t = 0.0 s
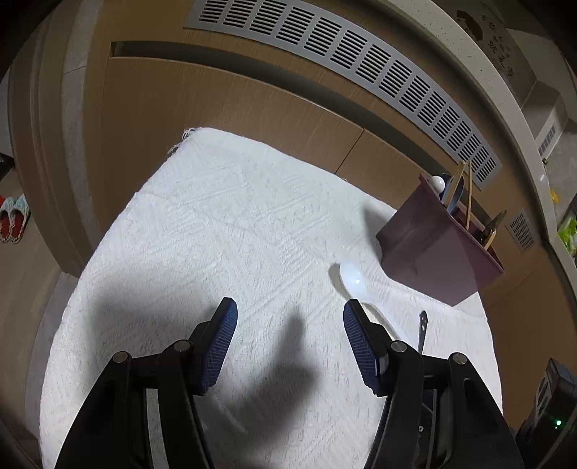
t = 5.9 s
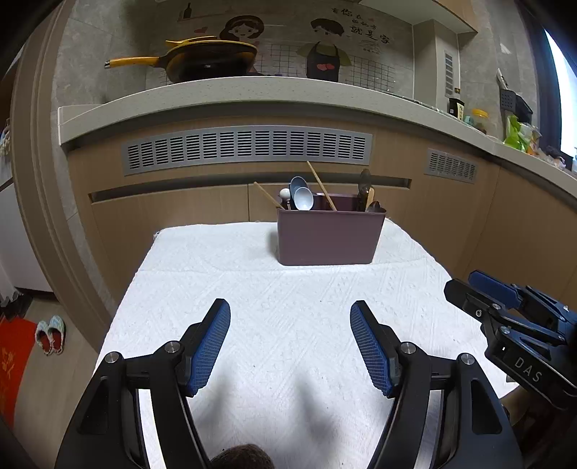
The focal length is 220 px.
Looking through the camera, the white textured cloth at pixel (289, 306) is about 30.1 cm away.
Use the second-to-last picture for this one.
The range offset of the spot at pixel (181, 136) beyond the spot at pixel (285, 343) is 15.0 cm.
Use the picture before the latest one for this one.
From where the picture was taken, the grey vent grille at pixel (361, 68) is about 21.1 cm away.
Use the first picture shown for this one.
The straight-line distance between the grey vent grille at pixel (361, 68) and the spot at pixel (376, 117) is 7.8 cm.
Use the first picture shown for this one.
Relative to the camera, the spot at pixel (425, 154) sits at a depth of 29.6 cm.
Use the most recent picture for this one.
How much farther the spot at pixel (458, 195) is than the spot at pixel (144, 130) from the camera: 22.8 cm.
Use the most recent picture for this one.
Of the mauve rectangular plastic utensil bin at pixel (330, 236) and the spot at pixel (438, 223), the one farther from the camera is the spot at pixel (438, 223).
